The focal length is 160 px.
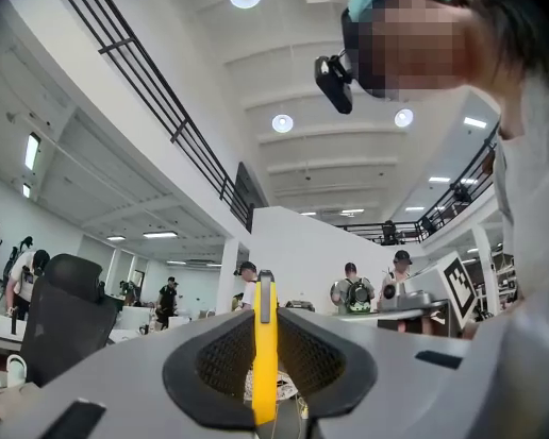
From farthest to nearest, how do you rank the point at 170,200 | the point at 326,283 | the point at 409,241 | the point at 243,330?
the point at 409,241, the point at 326,283, the point at 170,200, the point at 243,330

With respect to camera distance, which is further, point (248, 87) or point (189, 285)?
point (189, 285)

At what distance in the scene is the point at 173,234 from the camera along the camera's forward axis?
3.047 metres

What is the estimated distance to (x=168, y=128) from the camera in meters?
1.834

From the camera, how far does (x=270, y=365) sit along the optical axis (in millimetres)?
85

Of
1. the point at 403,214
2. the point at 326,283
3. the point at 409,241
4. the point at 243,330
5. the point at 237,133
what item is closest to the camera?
the point at 243,330

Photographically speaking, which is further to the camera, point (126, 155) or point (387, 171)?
point (387, 171)

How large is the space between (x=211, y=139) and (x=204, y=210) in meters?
1.571

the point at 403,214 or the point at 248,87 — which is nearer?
the point at 248,87

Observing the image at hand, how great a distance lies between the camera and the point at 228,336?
71 millimetres

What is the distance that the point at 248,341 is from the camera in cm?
8.7

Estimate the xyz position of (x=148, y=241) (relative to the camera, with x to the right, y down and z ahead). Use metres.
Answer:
(-4.032, 0.645, 4.269)

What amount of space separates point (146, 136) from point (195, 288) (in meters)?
5.161

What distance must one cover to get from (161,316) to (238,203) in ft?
11.028

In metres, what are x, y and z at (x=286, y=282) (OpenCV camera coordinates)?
(0.273, 1.350, 3.288)

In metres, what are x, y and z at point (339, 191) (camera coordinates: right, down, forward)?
(2.691, -1.166, 6.410)

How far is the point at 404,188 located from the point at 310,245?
17.193 ft

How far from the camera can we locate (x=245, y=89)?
3.472 metres

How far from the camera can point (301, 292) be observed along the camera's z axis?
3118 mm

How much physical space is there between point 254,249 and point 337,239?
79.52 inches

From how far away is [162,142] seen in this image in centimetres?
159.3

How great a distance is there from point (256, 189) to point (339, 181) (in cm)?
327.9

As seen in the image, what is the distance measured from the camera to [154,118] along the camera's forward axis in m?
1.595
